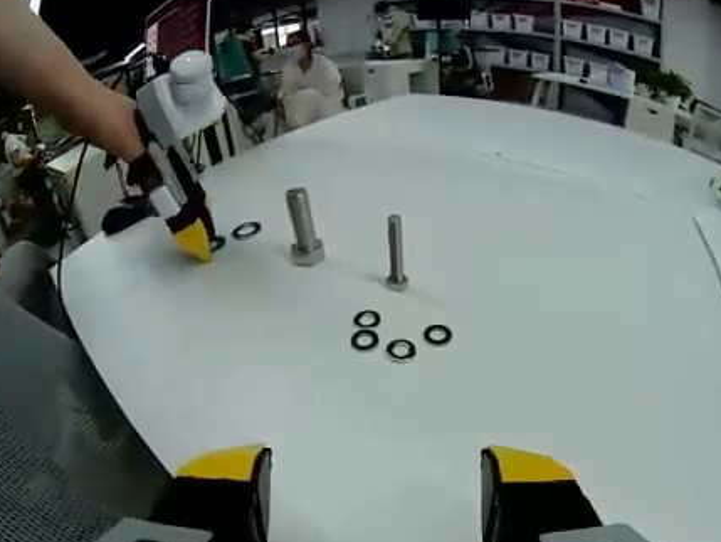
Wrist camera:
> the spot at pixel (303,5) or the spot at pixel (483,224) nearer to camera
The spot at pixel (483,224), I think.
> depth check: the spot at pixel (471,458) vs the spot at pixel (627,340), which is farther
That's the spot at pixel (627,340).
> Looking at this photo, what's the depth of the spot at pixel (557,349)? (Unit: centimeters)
21.1 centimetres or so.
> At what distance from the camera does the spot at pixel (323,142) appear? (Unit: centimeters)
Roughly 66.7 centimetres from the viewpoint.
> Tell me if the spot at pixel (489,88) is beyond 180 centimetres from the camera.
yes
